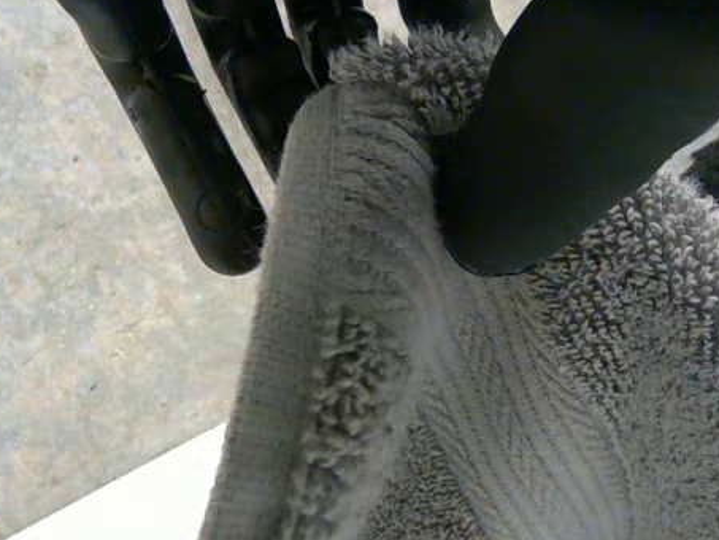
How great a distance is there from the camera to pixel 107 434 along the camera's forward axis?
0.665m

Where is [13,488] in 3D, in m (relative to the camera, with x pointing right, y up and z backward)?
(-0.333, -0.211, -0.632)

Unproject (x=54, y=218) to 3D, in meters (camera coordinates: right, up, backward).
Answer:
(-0.292, 0.050, -0.621)

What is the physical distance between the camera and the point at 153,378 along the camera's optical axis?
678 mm

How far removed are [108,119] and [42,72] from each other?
69 mm

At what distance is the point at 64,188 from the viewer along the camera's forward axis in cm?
62.2

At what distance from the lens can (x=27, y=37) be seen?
0.595 metres

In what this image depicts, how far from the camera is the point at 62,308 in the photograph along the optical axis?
0.633m

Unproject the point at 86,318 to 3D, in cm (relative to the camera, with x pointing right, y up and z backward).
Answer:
(-27.0, -4.8, -64.3)

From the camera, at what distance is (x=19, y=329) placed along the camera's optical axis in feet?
2.030

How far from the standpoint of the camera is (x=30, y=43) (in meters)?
0.597

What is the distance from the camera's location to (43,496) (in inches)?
25.36

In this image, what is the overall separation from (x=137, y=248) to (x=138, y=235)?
0.013 metres

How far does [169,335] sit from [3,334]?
14.9 centimetres

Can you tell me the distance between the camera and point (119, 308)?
2.153ft
